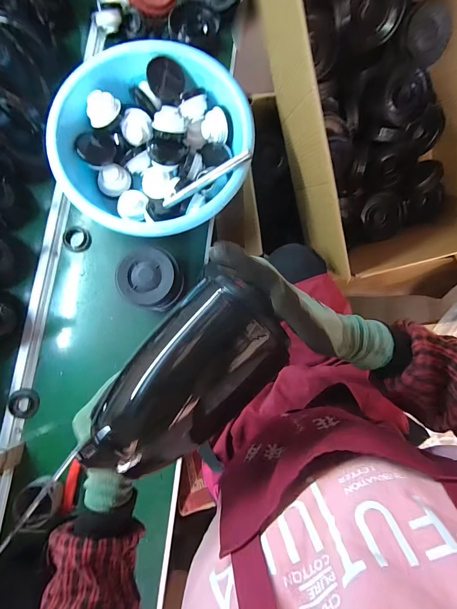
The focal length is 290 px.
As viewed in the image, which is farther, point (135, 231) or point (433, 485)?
point (135, 231)

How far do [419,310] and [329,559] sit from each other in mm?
1300

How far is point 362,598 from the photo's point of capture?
17.0 cm

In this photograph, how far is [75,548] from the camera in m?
0.286

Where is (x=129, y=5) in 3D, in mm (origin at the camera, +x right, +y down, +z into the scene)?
(-248, -744, 735)

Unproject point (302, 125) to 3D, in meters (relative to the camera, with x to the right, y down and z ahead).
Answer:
(0.142, -0.344, 0.566)

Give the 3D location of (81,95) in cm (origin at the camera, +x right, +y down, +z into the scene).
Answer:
(-29.4, -41.9, 59.2)

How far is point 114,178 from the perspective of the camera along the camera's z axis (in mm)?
644

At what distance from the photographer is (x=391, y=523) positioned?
199 millimetres

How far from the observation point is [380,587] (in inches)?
6.68

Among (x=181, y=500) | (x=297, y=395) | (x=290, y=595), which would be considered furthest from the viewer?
(x=181, y=500)

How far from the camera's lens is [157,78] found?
0.662 metres

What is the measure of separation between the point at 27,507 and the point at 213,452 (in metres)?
0.385

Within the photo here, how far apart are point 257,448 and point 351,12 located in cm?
87.8

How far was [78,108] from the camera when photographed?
1.948ft

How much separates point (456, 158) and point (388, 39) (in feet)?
1.104

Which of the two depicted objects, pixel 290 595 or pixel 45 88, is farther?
pixel 45 88

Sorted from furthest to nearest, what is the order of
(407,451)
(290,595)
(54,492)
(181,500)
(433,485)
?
(181,500), (54,492), (407,451), (433,485), (290,595)

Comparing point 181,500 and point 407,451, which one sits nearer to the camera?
point 407,451

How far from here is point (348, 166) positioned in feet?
2.403

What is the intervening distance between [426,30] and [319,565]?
1.025m

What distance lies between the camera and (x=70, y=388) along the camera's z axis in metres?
0.643

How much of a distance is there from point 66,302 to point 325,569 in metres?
0.664
